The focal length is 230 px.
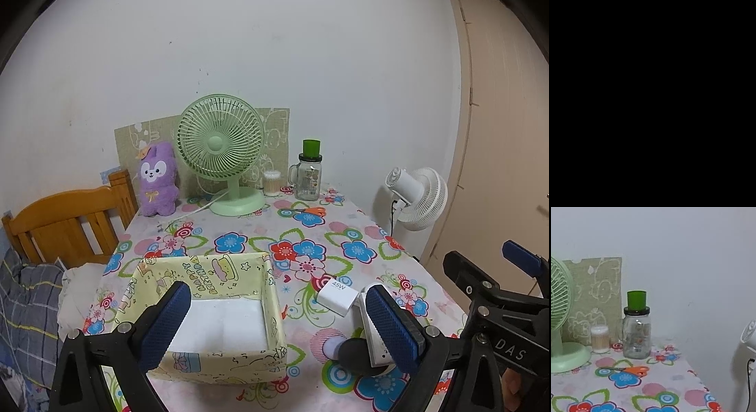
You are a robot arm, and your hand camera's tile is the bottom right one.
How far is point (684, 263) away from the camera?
75.8cm

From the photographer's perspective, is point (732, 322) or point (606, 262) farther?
point (732, 322)

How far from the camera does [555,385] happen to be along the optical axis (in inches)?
19.68

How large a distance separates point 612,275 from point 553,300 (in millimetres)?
266

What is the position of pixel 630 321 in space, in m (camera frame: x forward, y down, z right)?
(0.626, 0.031, -0.062)

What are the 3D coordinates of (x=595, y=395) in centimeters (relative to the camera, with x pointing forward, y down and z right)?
(46.8, 18.2, -12.8)

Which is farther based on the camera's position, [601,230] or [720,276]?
[720,276]

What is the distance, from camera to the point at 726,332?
85.5 cm

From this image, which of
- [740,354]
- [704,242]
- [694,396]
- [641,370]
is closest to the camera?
[694,396]

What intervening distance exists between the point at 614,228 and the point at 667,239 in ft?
0.556

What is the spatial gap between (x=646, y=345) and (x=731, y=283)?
400mm

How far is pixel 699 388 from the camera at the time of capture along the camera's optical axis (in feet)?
1.630

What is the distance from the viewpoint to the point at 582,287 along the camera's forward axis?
0.706m

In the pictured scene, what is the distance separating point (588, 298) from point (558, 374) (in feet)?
0.865

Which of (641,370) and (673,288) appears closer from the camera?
(641,370)

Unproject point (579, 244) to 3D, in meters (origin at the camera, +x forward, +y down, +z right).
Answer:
(0.673, -0.209, -0.223)

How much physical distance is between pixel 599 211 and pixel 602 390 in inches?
20.44

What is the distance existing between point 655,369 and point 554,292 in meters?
0.316

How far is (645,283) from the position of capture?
0.747 meters

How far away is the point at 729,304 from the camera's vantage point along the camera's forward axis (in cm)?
82.7

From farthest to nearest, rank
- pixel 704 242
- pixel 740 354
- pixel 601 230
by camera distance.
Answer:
1. pixel 740 354
2. pixel 704 242
3. pixel 601 230

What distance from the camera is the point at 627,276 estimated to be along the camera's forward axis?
2.395ft

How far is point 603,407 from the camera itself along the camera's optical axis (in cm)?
42.6
